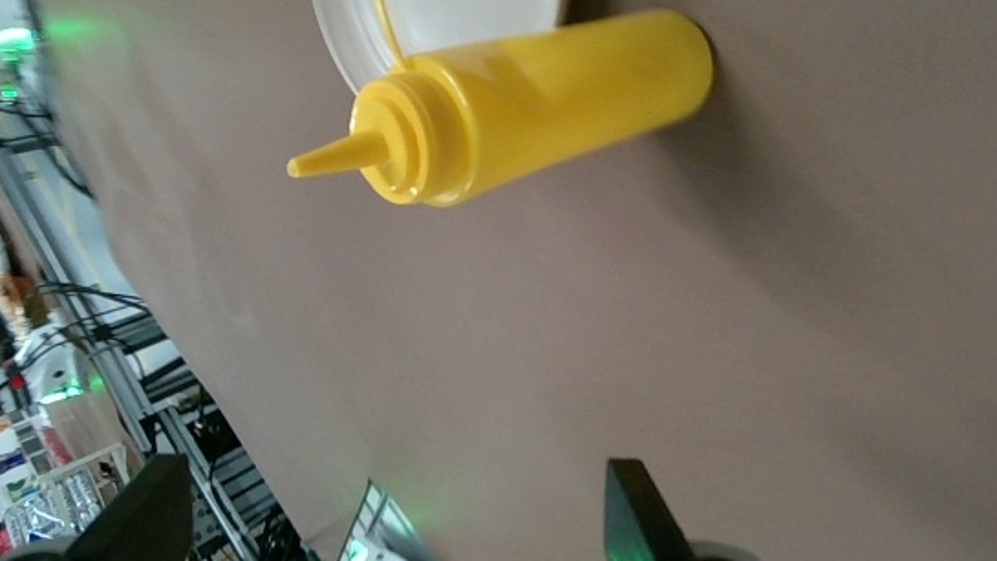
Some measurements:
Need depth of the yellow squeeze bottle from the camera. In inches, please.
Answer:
The yellow squeeze bottle sits about 8.0 in away.
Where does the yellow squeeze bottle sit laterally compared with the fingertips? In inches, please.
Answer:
About 0.7 in to the right.
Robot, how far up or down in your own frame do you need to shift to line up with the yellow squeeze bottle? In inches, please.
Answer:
Moving 3.3 in up aligns it.
